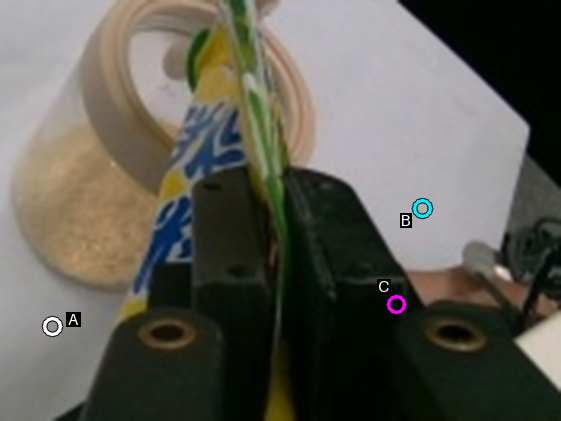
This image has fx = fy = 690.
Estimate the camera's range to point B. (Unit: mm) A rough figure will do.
409 millimetres.
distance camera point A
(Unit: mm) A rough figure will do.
254 millimetres.
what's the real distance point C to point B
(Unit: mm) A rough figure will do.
335 millimetres.
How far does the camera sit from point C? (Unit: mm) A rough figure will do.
80 millimetres.
